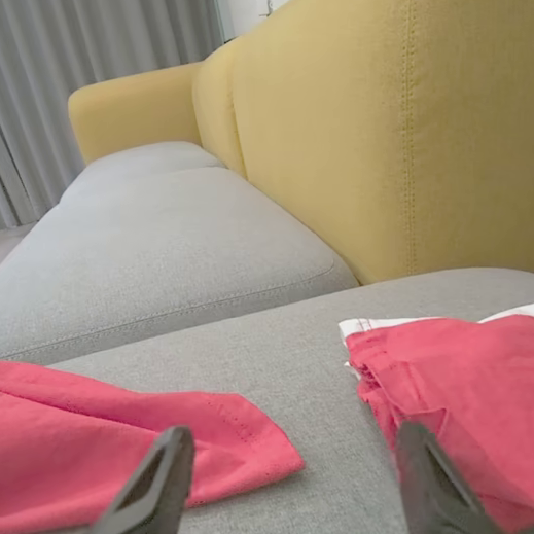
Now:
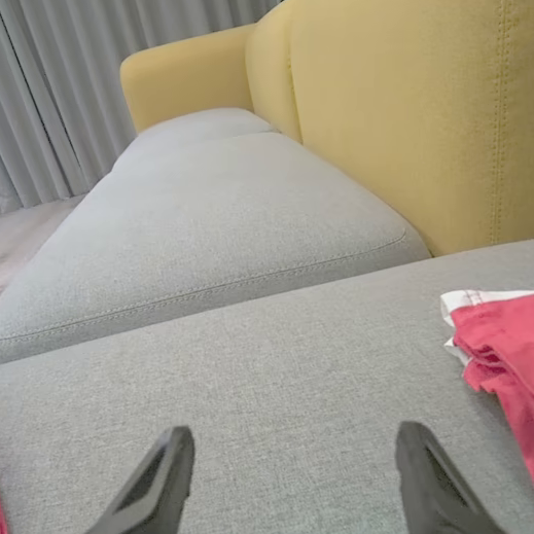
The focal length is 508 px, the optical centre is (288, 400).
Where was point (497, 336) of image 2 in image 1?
[378, 357]
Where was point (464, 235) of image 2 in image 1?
[386, 266]
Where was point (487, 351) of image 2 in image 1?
[366, 369]
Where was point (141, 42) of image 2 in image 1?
[89, 74]
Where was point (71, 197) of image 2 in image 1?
[18, 226]
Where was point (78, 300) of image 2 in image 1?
[24, 331]
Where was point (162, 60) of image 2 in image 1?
[109, 94]
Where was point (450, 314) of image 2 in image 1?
[345, 339]
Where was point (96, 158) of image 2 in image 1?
[43, 187]
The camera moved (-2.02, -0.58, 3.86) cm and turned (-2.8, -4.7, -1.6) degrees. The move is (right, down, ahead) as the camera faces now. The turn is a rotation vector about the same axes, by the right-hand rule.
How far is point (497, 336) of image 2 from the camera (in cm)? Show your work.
In image 1: (378, 357)
Lens distortion: small
With the camera's turn undone = (378, 357) rotated by (2.8, 4.7, 1.6) degrees = (424, 334)
Parallax in x = 424 - 497 = -73 px
Pixels from centre = 424 - 288 = 136 px
Depth = (focal length × move right - pixels from centre × move ahead) / parallax = (508 × (-2.02) - 136 × 3.86) / (-73) = (-1026.16 - 524.96) / (-73) = -1551.12 / (-73) = 21.2 cm
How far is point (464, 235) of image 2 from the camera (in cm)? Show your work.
In image 1: (386, 266)
Lens distortion: small
With the camera's turn undone = (386, 266) rotated by (2.8, 4.7, 1.6) degrees = (436, 240)
Parallax in x = 436 - 464 = -28 px
Pixels from centre = 436 - 288 = 148 px
Depth = (focal length × move right - pixels from centre × move ahead) / parallax = (508 × (-2.02) - 148 × 3.86) / (-28) = (-1026.16 - 571.28) / (-28) = -1597.44 / (-28) = 57.1 cm
